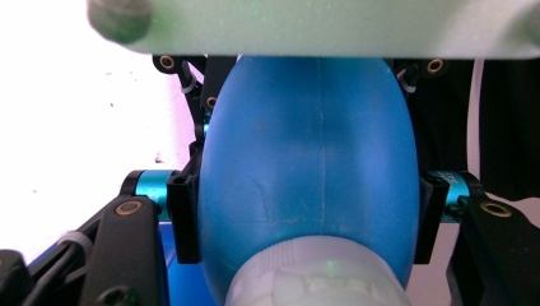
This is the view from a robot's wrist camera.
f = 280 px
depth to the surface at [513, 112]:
328 millimeters
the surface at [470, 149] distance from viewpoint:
376 millimeters
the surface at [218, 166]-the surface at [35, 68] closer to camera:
the surface at [218, 166]
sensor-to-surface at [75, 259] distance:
63 millimeters
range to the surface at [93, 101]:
291 millimeters
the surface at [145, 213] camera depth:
70 millimeters
